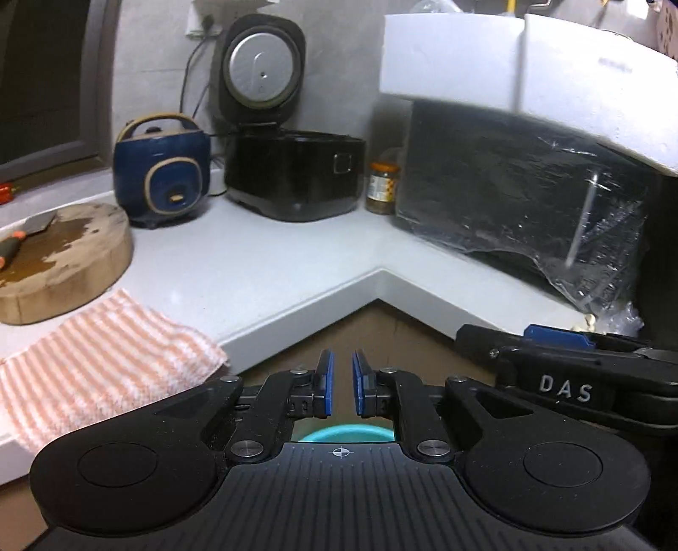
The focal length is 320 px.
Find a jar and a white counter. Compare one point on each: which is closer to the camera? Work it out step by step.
Jar: pixel (382, 187), depth ≈ 66.7 cm
White counter: pixel (263, 271), depth ≈ 45.0 cm
Comparison: 45.0 < 66.7
Closer to the camera: white counter
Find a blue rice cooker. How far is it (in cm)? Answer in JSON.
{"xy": [163, 170], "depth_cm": 49.5}
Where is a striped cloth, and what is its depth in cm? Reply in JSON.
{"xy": [98, 369], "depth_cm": 22.8}
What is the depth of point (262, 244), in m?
0.531
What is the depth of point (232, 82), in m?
0.623
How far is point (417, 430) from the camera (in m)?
0.066
